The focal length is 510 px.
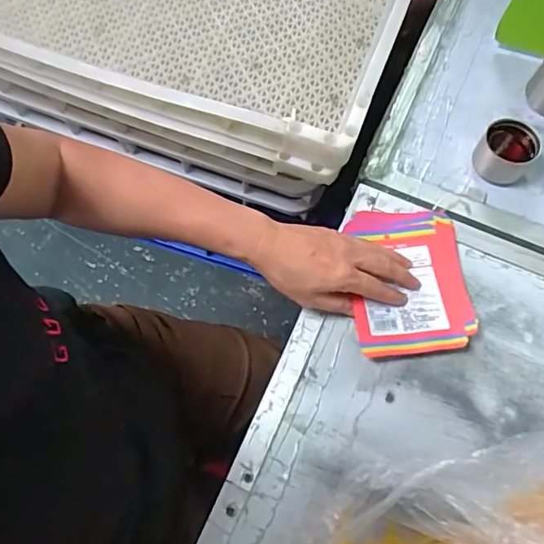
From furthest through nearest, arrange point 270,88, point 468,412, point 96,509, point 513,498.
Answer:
point 270,88 → point 468,412 → point 513,498 → point 96,509

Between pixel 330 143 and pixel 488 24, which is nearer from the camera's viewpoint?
pixel 330 143

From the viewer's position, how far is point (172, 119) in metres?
0.611

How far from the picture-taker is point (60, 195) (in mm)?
453

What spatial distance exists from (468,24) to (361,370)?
49.5cm

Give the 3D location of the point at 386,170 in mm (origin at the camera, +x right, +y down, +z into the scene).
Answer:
(139, -126, 622)

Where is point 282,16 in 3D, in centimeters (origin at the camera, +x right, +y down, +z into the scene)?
(1.4, -34.1, 65.0)

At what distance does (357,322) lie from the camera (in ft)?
1.752

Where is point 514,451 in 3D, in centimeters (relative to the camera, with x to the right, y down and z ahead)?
(20.6, 15.1, 46.4)

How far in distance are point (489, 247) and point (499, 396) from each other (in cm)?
16.2

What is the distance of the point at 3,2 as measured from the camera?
0.639m

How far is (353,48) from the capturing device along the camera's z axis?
644 mm

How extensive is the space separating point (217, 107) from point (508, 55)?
0.403 meters

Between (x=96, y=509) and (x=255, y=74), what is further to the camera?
(x=255, y=74)

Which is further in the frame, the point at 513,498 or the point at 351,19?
the point at 351,19

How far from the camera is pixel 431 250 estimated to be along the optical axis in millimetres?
567

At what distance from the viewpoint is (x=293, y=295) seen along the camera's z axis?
1.675 ft

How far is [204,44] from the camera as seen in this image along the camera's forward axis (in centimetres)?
63.1

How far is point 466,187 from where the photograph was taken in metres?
0.615

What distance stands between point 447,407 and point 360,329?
11.2 centimetres

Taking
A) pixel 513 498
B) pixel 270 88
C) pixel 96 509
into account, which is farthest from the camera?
pixel 270 88

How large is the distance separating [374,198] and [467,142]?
14.0cm

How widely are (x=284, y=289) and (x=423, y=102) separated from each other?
0.330 meters
